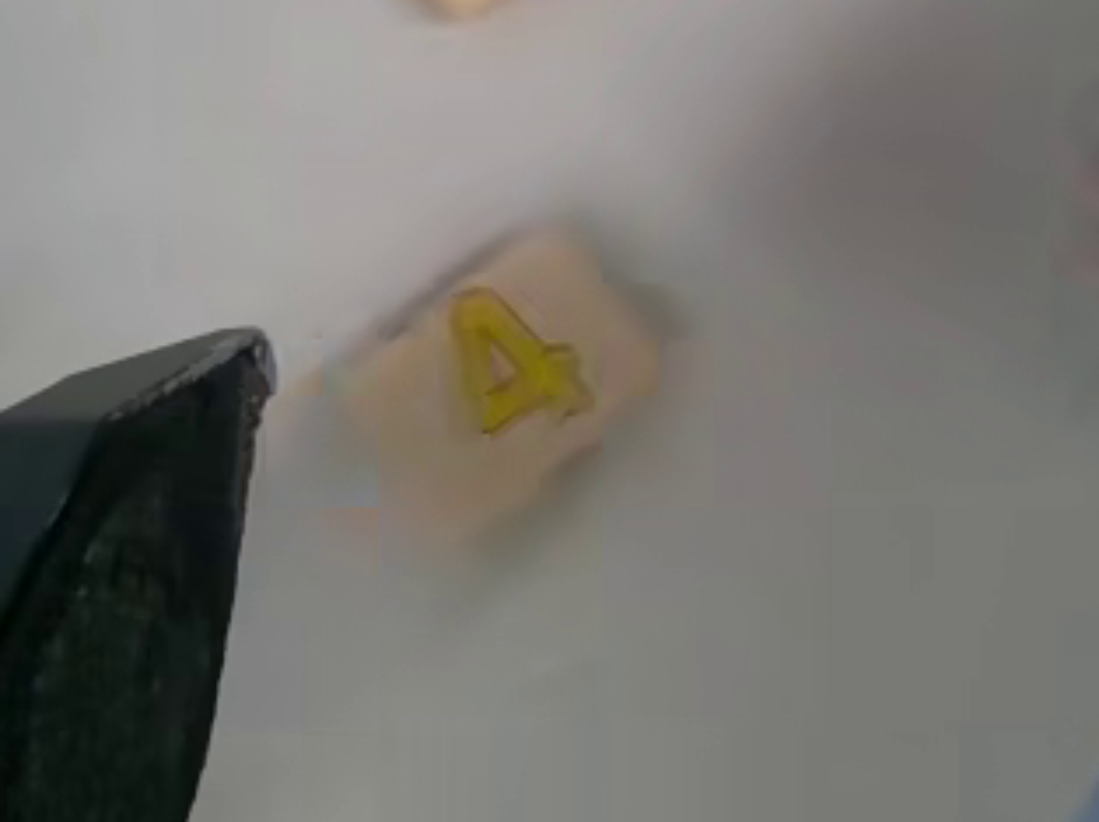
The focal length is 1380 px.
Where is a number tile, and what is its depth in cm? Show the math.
Pixel: (512, 376)
Opposite edges: (387, 480), (618, 293)
Apparent span = √((618 − 387)² + (480 − 293)²) = 297 px
Real span ≈ 3.9 cm
Distance = focal length × real span ÷ apparent span = 1380 × 3.9 ÷ 297 = 18.1 cm
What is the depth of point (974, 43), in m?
0.212
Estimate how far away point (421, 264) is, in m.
0.183
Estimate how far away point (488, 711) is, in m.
0.162
